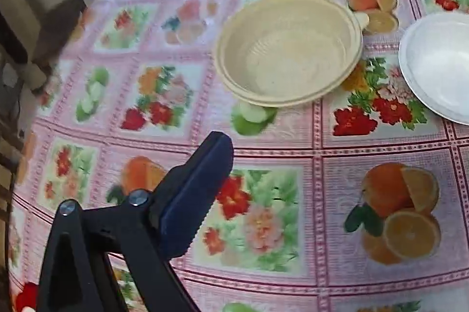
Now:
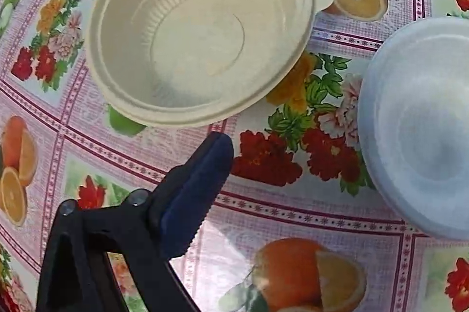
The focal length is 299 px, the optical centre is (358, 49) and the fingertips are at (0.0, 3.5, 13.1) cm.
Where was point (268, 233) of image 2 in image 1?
[367, 165]
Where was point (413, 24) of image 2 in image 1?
[415, 23]
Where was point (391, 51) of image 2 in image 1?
[407, 42]
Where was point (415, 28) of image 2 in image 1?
[416, 25]
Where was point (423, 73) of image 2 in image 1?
[432, 53]
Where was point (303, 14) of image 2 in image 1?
[356, 33]
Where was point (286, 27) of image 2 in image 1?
[345, 47]
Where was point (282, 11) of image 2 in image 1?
[339, 40]
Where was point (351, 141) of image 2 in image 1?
[401, 100]
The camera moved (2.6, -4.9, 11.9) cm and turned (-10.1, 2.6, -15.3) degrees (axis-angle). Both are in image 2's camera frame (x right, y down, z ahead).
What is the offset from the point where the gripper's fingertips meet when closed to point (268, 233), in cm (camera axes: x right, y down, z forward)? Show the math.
Match in image 1: (367, 165)
Lens distortion: too large to triangulate
Depth by eye: about 13.7 cm
Right of the camera: about -5.0 cm
Down from the camera: about 10.1 cm
Offset = (right, down, depth) - fingertips = (-5.0, 10.1, 13.7) - (0.0, 3.5, 13.1) = (-5.0, 6.6, 0.6) cm
Is that point where the fingertips would close? no
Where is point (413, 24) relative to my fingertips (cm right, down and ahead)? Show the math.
Match in image 1: (415, 23)
Lens distortion: small
Corrected for the turn = (415, 23) rotated by (10.1, -2.6, 15.3) degrees = (415, -16)
Disparity in y = -16 - 24 = -40 px
Pixels from centre = -16 - 49 = -65 px
Depth = (focal length * move down - pixels from centre * move ahead) / disparity = (299 * (-4.9) - (-65) * 11.9) / (-40) = (-1465.1 - (-773.5)) / (-40) = -691.6 / (-40) = 17.3 cm
Right of the camera = (x - centre x) * depth / focal length = (413 - 358) * 17.3 / 299 = 3.2 cm
Down from the camera = (y - centre y) * depth / focal length = (24 - 49) * 17.3 / 299 = -1.4 cm
Offset = (right, down, depth) - fingertips = (3.2, -1.4, 17.3) - (0.0, 3.5, 13.1) = (3.2, -4.9, 4.2) cm
Is that point where the fingertips would close? no
